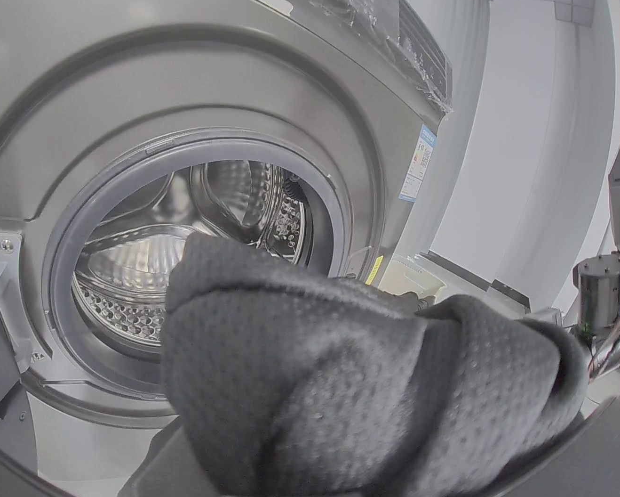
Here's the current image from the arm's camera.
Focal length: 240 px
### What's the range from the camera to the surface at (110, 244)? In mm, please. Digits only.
403

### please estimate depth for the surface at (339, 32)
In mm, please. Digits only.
170

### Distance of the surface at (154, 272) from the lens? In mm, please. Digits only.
476

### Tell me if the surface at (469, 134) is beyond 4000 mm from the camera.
no

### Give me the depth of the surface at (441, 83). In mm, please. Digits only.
317

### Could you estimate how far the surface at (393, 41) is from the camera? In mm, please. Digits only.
212

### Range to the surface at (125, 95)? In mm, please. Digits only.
110

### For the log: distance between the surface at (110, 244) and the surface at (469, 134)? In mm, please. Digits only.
2772

